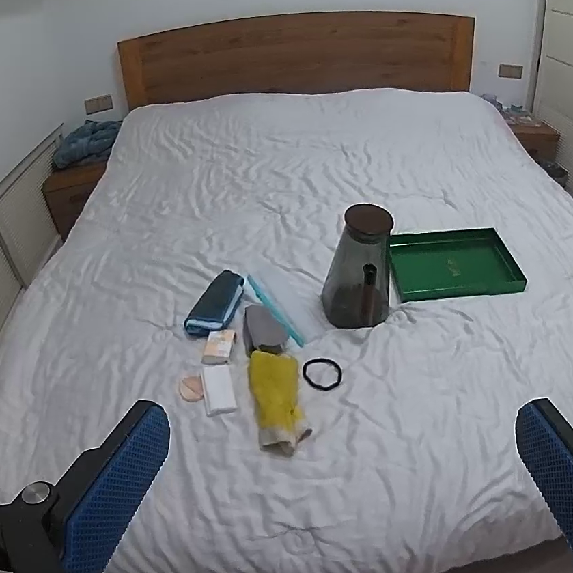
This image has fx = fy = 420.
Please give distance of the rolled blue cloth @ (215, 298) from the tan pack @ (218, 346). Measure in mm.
They're about 118 millimeters apart.

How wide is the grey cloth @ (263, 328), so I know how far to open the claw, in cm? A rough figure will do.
It measures about 8 centimeters.

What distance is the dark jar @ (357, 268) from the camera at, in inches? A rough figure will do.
That's 31 inches.

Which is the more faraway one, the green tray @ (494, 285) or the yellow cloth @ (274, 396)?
The green tray, it's more distant.

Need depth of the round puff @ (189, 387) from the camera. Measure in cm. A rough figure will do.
The depth is 72 centimeters.

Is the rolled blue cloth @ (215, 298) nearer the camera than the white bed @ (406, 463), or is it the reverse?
The white bed is closest.

